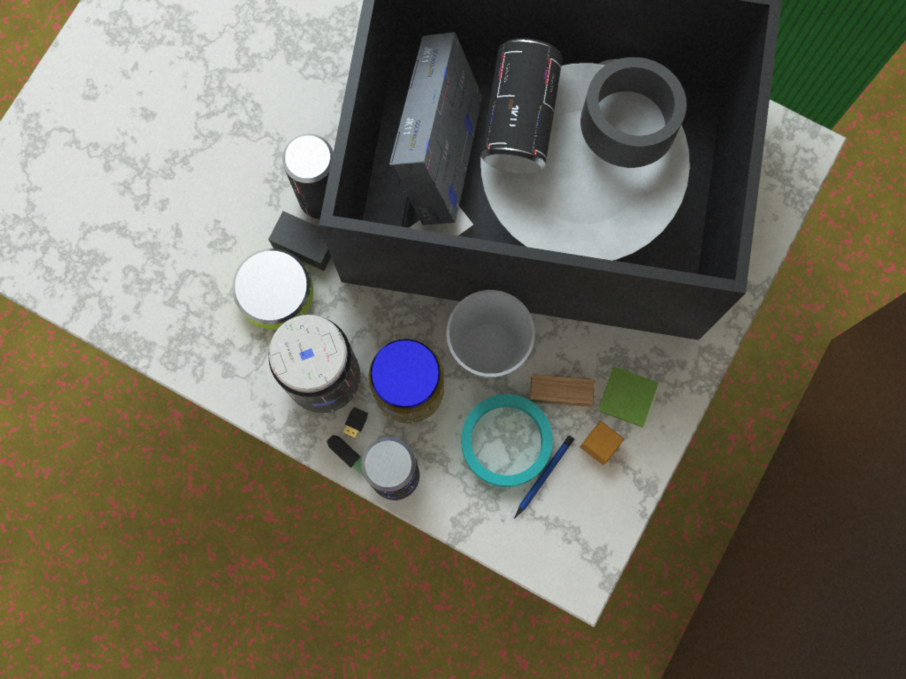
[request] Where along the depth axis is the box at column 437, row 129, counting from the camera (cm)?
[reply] 123
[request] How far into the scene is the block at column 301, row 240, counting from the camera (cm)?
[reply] 132
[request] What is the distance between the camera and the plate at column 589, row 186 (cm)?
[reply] 126
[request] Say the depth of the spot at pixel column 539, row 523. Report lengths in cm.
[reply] 129
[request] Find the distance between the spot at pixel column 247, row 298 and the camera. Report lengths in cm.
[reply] 130
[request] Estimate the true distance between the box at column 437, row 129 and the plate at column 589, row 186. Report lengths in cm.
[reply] 17
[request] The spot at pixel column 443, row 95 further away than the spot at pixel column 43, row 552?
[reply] No.
